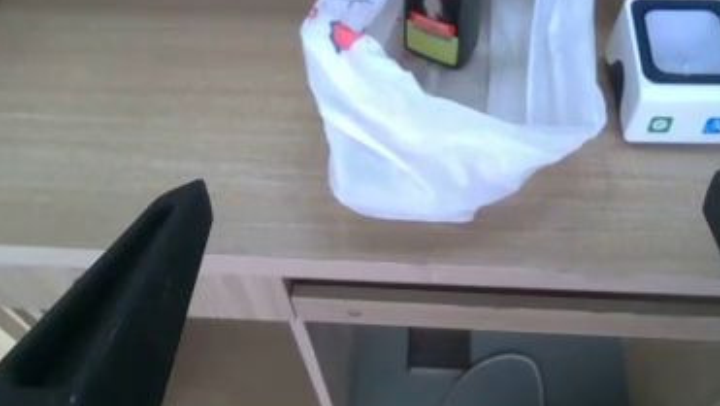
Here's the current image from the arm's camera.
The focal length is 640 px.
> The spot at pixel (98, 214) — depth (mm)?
About 517 mm from the camera.
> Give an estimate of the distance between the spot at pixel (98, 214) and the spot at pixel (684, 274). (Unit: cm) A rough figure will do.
It's about 45 cm.
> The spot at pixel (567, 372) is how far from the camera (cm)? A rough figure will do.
Close to 115 cm.
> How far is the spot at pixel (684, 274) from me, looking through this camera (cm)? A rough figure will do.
46 cm from the camera.
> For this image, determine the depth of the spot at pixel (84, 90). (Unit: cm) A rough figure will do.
Looks like 60 cm.
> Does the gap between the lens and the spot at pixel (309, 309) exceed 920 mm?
no
